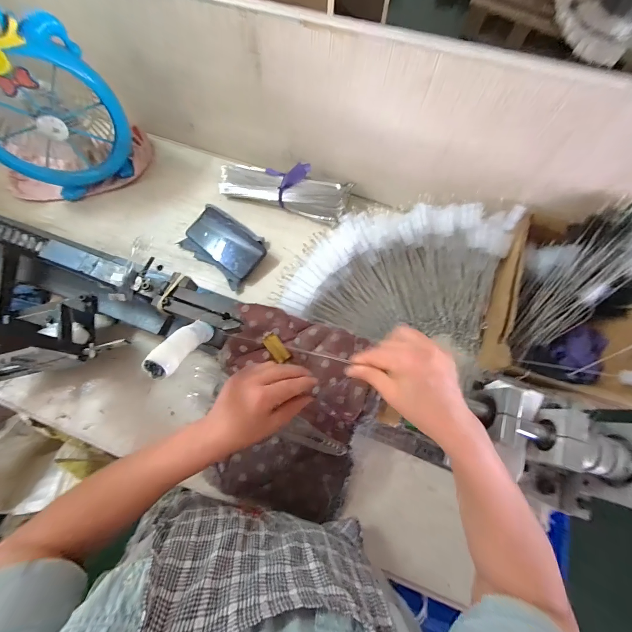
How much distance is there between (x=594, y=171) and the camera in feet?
1.319

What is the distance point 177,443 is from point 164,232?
0.428 metres

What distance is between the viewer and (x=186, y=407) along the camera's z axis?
1.583 feet

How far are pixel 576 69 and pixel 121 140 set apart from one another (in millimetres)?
731

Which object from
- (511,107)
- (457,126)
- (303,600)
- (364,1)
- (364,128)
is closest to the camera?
(303,600)

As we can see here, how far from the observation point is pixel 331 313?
0.489 metres

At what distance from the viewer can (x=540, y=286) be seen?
472mm

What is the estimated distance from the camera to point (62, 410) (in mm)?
473

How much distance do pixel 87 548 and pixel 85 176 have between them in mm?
664

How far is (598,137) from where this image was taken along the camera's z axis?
36.4cm

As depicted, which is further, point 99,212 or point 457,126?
point 99,212

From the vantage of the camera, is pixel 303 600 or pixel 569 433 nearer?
pixel 303 600

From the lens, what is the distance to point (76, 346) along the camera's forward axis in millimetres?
414

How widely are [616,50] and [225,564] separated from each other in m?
2.957

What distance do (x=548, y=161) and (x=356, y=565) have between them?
569mm

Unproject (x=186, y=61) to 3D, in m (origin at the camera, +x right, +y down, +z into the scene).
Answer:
(-0.223, -0.439, 0.484)

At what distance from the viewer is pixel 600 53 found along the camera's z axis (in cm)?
170.3

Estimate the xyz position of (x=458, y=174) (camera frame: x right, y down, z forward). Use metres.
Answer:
(0.243, -0.242, 0.478)

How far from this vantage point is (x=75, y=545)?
0.807ft

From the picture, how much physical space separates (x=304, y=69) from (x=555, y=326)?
561 mm

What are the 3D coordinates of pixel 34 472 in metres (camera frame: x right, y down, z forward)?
(-0.583, 0.325, 0.583)

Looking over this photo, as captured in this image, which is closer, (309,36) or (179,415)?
(309,36)

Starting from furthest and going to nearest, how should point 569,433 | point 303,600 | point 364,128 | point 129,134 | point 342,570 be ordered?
1. point 129,134
2. point 364,128
3. point 569,433
4. point 342,570
5. point 303,600
